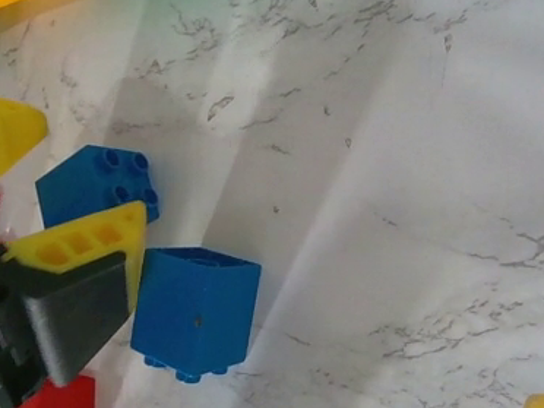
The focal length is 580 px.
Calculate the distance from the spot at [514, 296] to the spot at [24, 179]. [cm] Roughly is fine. about 25 centimetres
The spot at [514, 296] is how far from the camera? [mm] about 171 millimetres
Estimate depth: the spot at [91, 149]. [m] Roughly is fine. about 0.23 metres
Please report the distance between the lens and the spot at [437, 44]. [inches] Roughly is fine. about 7 inches
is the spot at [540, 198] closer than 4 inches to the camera no
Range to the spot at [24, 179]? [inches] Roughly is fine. about 12 inches
